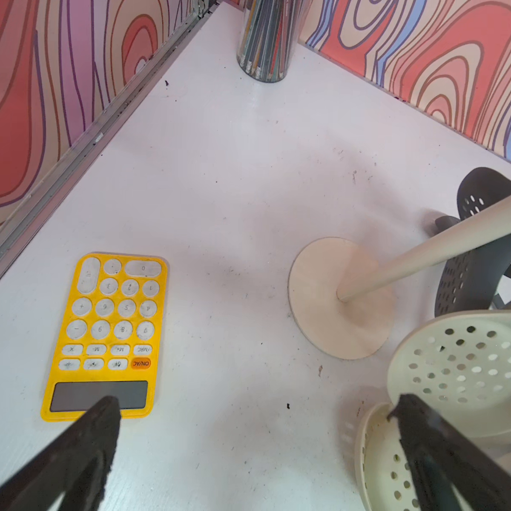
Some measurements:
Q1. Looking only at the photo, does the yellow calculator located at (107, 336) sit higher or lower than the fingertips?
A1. higher

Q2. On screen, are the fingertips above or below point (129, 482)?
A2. above

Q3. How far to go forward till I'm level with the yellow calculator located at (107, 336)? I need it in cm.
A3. 13.8 cm

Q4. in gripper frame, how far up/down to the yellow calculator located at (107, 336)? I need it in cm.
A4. down 9.5 cm

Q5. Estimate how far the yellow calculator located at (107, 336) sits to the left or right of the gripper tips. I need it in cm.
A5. left 13.7 cm

